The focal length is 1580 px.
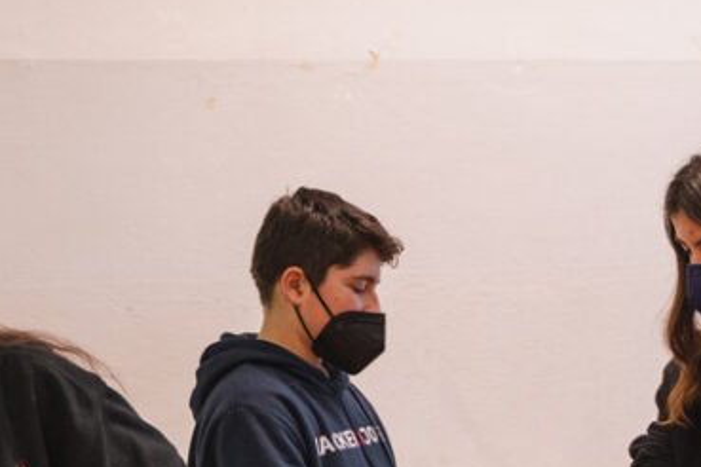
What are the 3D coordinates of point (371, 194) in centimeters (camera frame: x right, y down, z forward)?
(6, -10, 434)

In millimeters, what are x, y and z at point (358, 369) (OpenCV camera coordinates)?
(13, 233, 2723)

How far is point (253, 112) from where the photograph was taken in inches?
165

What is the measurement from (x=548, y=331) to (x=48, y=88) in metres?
1.56

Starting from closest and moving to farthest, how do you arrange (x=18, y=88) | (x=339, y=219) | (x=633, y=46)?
(x=339, y=219), (x=18, y=88), (x=633, y=46)

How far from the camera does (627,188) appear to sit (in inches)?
182

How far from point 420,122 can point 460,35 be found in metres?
0.28

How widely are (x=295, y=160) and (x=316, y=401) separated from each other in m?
1.70

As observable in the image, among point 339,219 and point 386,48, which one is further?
point 386,48

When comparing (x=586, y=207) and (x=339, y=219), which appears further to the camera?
(x=586, y=207)

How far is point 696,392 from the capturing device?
250cm

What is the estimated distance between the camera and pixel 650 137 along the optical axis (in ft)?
15.2

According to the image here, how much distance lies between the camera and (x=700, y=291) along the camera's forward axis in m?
2.52

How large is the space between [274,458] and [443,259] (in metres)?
2.01

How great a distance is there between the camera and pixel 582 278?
14.9 feet

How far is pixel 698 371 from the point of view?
2526 mm

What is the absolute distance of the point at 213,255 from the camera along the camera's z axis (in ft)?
13.6

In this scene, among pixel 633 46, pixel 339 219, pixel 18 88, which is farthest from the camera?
pixel 633 46

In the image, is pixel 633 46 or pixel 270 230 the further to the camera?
pixel 633 46

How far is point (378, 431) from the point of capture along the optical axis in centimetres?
277

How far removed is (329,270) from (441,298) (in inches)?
68.5

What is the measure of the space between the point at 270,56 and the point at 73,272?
0.79 metres

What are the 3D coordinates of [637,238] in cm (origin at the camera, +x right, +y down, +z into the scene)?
(81, 2, 462)
